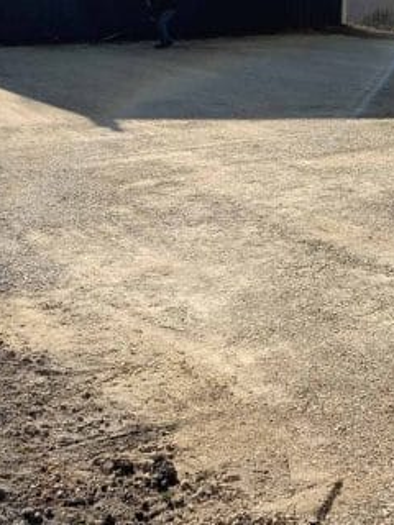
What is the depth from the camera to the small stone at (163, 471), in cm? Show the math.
Edges: (162, 456), (162, 491)
Real span parallel to the image plane ~ 13.6 cm
Span in the image = 491 - 456 = 35 px
Focal length ~ 820 px
Distance = focal length * real span / span in the image = 820 * 13.6 / 35 = 318.6 cm
